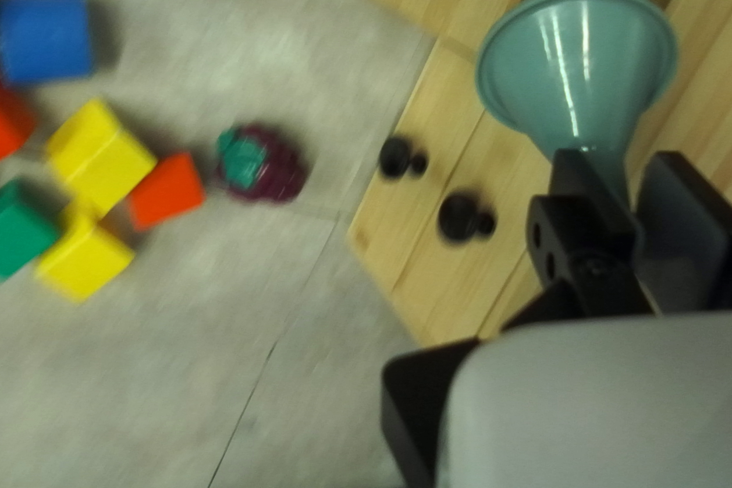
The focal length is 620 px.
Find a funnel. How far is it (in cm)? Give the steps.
Location: (576, 50)
Edge pixels: (497, 22), (648, 107)
Apparent span = sqrt((648 - 497)^2 + (107 - 22)^2) = 173 px
Real span: about 4.7 cm
Distance from the camera = focal length * real span / apparent span = 620 * 4.7 / 173 = 16.8 cm
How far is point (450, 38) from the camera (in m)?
0.280
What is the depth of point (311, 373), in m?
0.538
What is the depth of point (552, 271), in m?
0.136
